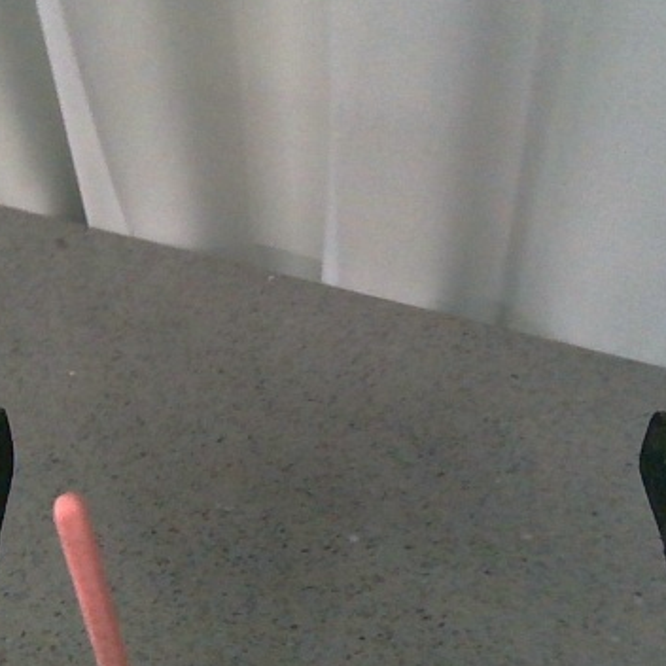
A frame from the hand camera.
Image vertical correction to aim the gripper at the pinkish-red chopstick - down
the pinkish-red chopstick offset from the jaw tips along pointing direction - 49 mm
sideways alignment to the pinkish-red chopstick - 51 mm to the left
